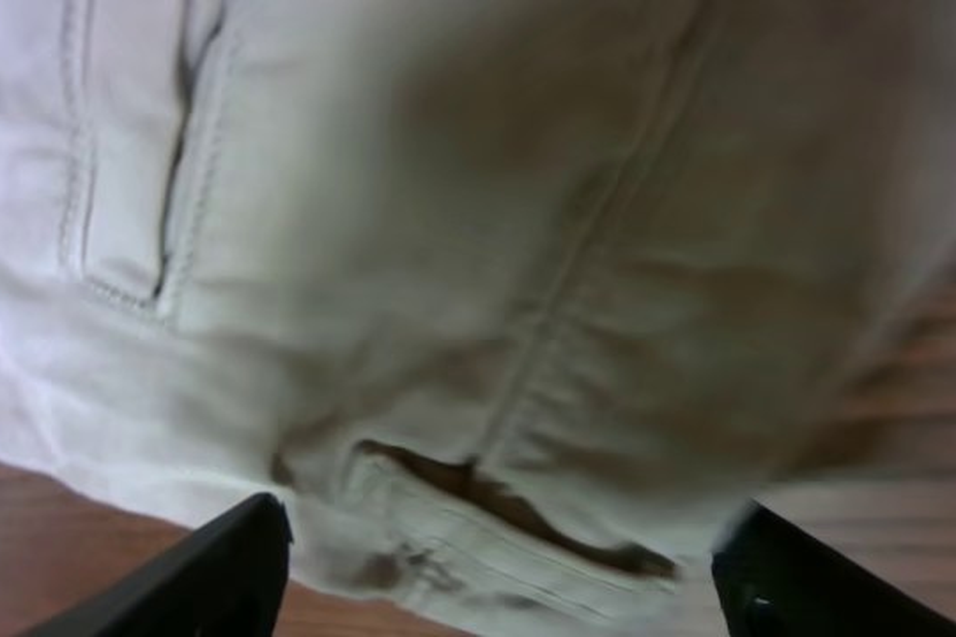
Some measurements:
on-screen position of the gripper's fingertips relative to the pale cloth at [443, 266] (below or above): below
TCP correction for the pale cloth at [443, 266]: 0.009 m to the left, 0.039 m up
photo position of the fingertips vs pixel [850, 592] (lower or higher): higher
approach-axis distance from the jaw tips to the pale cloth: 0.018 m
